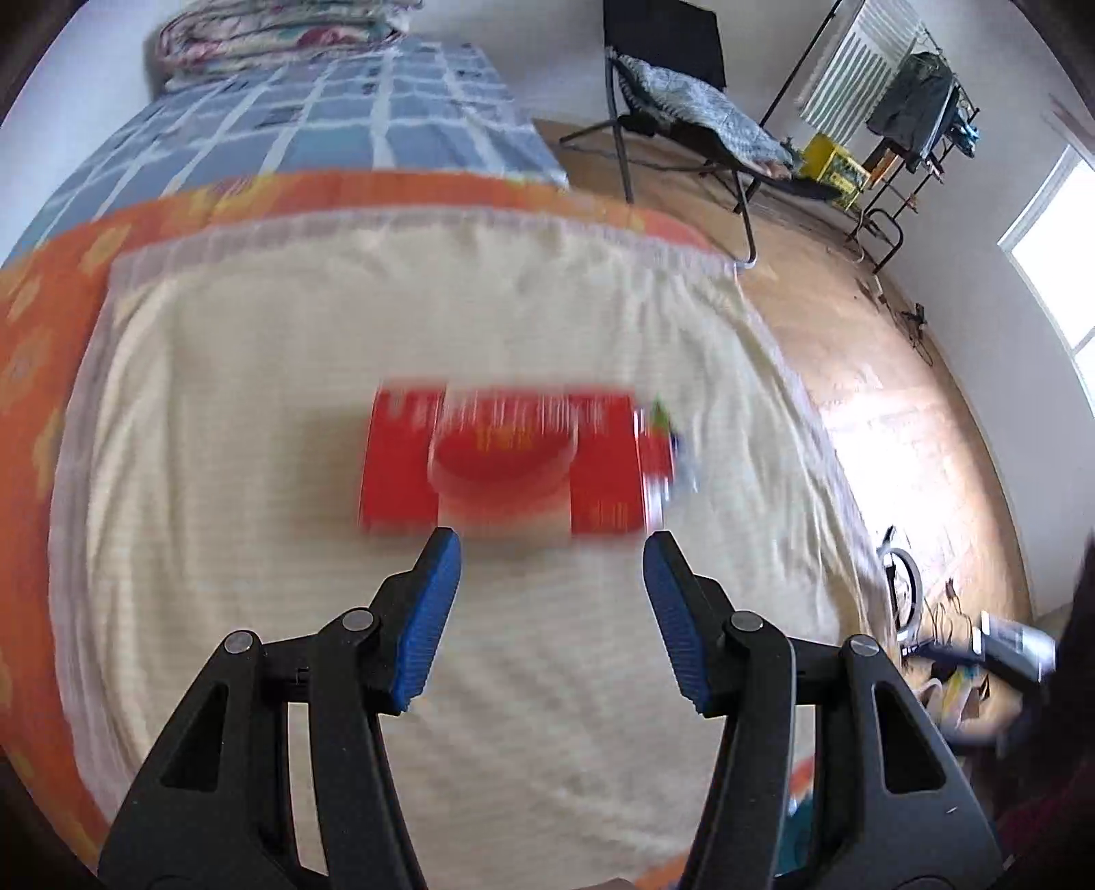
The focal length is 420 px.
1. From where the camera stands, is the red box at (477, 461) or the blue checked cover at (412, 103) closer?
The red box
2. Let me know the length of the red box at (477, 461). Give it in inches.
5.9 in
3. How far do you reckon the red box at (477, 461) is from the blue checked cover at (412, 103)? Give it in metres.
0.697 m
